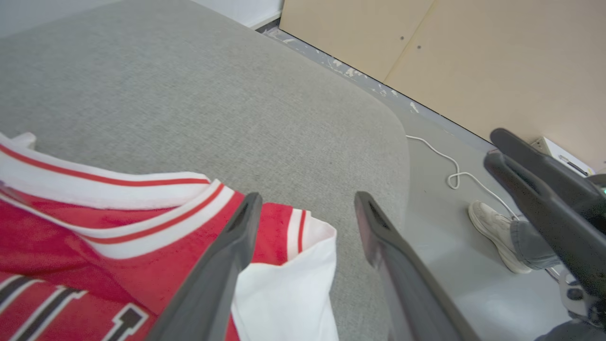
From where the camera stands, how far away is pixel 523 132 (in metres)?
0.949

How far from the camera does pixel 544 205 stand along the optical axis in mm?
100

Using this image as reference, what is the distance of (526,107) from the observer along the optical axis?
878 mm

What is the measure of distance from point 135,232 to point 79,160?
84mm

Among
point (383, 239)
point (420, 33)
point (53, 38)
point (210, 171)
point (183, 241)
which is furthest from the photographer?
point (420, 33)

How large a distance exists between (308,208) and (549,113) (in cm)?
120.0

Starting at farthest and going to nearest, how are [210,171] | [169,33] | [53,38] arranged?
[169,33]
[53,38]
[210,171]

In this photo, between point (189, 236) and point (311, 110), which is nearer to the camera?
point (189, 236)

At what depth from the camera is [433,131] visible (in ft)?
3.083

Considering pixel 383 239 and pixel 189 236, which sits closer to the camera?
pixel 383 239

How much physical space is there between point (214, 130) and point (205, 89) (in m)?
0.059

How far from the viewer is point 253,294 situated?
0.127m

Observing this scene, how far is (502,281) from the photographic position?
640 millimetres

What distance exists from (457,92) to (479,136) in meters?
0.251

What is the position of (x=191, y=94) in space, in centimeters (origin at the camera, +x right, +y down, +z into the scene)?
(-10.8, -6.9, 22.9)

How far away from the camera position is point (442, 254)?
63.6 centimetres

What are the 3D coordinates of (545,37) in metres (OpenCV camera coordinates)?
(0.798, -0.417, 0.706)

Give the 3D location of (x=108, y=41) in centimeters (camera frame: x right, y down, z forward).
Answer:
(-21.2, -13.6, 24.8)

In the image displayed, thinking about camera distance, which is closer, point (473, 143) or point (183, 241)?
point (183, 241)

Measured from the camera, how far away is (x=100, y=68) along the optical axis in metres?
0.216

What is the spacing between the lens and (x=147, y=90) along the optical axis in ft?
0.703

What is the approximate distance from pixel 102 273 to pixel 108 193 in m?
0.041

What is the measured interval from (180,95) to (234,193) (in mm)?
135
